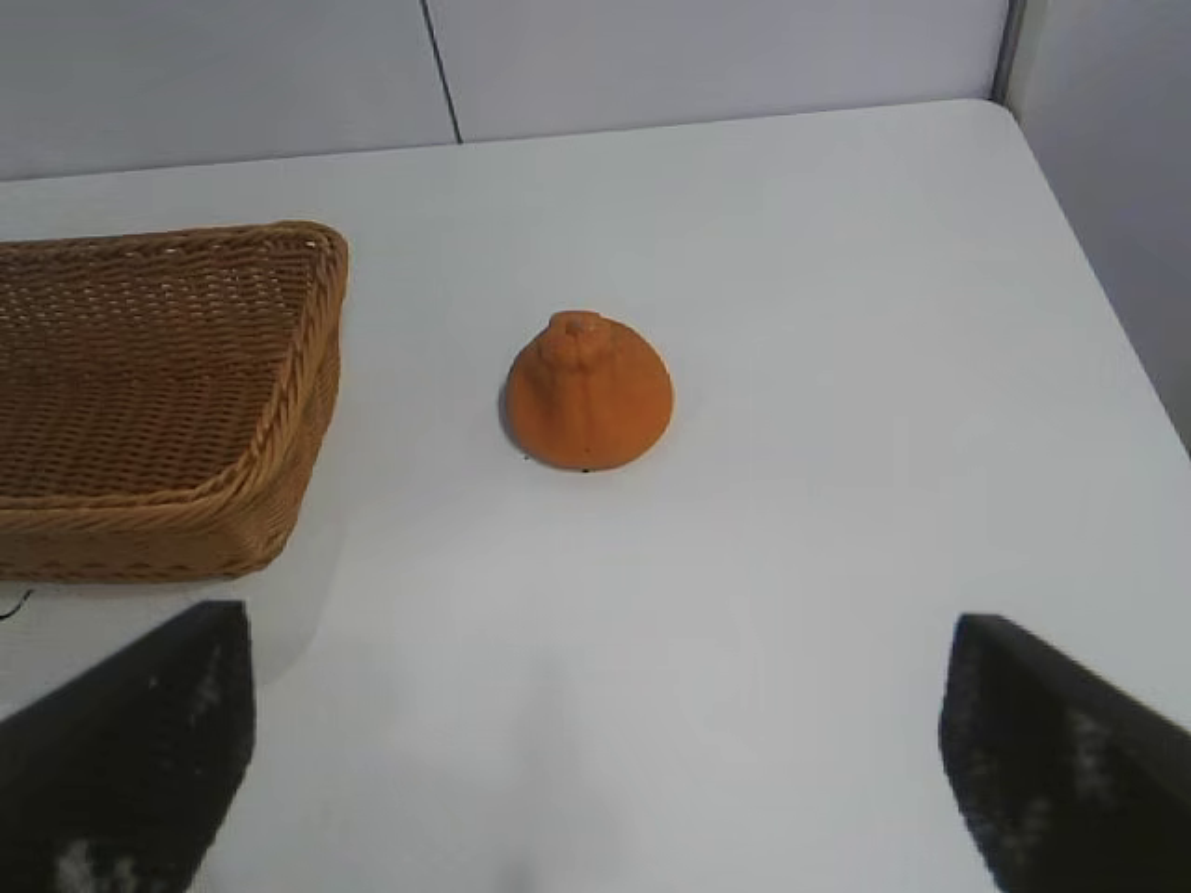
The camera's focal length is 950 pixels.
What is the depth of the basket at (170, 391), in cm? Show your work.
Real size ≈ 19.2 cm
Opposite edges: (173, 233), (173, 581)
Apparent size = 581 - 233 = 348 px
Distance = focal length × real size / apparent size = 950 × 19.2 / 348 = 52.4 cm
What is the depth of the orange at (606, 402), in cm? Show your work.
Real size ≈ 9.4 cm
Opposite edges: (511, 365), (667, 427)
Apparent size = √((667 - 511)² + (427 - 365)²) = 168 px
Distance = focal length × real size / apparent size = 950 × 9.4 / 168 = 53.2 cm
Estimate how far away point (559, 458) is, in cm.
51.6
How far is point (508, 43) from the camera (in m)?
0.70
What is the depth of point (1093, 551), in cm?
45.7
